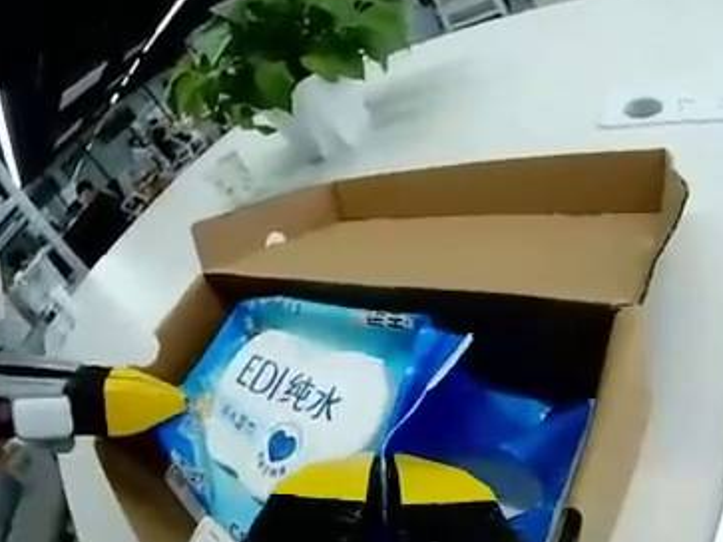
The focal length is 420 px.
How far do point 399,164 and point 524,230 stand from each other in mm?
283

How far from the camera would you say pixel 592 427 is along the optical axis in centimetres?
8.9

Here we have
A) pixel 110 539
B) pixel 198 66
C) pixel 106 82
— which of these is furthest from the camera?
pixel 106 82

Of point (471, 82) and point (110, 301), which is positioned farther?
point (110, 301)

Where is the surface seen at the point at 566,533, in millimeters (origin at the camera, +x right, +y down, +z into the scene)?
(49, 65, 80)

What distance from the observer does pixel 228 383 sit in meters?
0.202

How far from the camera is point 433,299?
0.540 feet

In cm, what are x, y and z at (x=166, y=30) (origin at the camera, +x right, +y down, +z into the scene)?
(-295.9, -353.1, 505.2)

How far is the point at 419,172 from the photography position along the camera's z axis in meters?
0.326

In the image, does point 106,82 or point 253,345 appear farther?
point 106,82

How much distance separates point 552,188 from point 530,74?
1.069 feet

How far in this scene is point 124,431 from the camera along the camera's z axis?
177 millimetres

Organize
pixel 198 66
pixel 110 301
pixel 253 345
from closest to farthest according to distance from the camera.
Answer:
pixel 253 345, pixel 198 66, pixel 110 301

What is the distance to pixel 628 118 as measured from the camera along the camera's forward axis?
30.9cm

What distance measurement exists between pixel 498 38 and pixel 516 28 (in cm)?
5.0

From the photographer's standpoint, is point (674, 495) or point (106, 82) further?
point (106, 82)

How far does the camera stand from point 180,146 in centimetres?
497.7

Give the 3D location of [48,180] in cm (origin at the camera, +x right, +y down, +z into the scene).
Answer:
(-456.3, -126.4, 478.9)

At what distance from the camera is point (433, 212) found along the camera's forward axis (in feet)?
1.080

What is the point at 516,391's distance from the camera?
154 millimetres

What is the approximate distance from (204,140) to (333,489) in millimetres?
5425

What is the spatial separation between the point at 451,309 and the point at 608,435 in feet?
0.272

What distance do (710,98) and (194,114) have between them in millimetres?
656
